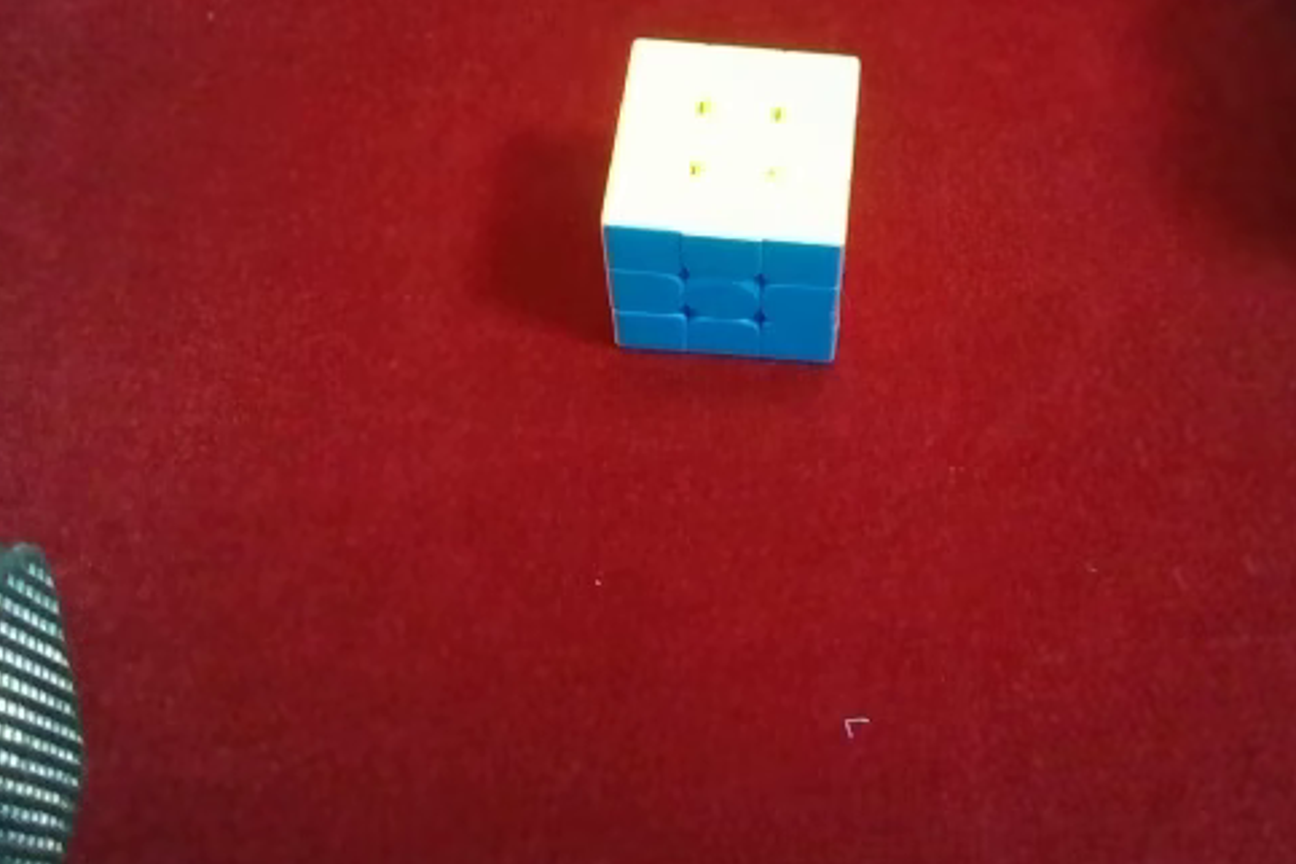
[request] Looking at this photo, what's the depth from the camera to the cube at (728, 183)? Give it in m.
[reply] Around 0.374 metres.
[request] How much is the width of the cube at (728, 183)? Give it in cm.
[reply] The cube at (728, 183): about 5.4 centimetres.
